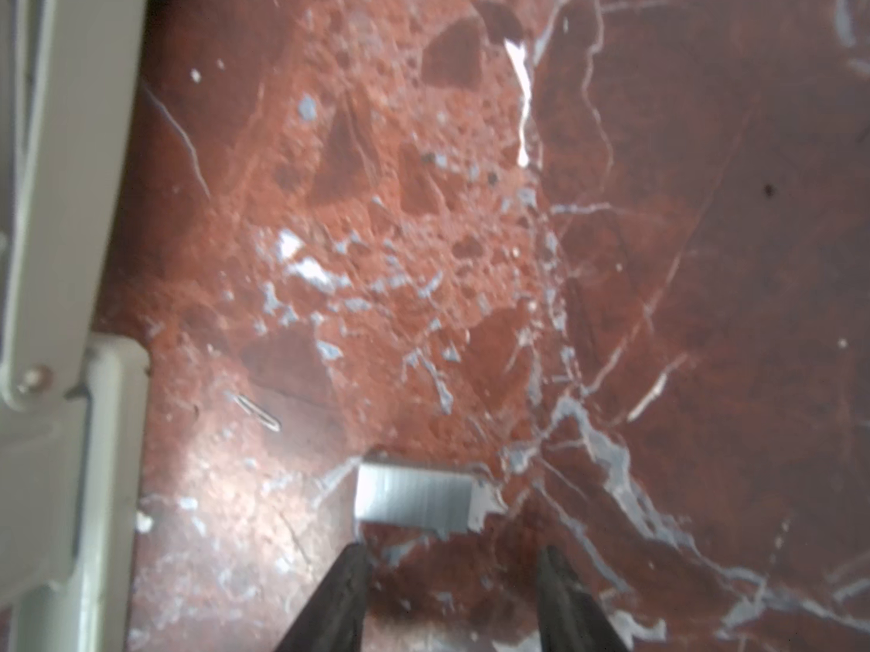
A puck slides from the opened-flat stapler near (52, 275) horizontally toward the left border of the image. Will it go over the image's central vertical line?
Answer: No
If the single strip near (415, 498) were spun around to face directly away from the opened-flat stapler near (52, 275), which side of the picture would it be facing, left or right?
Answer: Right
Going from the bottom of the image toward the top, which do you get to later: the opened-flat stapler near (52, 275) or the single strip near (415, 498)?
Answer: The opened-flat stapler
